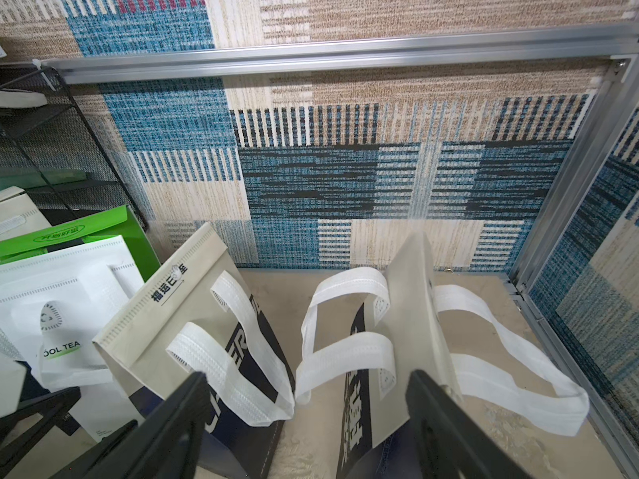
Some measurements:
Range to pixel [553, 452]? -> about 13.9 inches
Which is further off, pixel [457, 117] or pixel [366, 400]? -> pixel [457, 117]
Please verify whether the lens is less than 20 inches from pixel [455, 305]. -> yes
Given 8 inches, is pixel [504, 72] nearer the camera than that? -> no
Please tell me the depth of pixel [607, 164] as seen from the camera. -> about 16.6 inches
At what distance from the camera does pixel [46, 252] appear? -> about 8.9 inches
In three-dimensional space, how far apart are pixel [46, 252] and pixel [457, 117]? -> about 21.3 inches
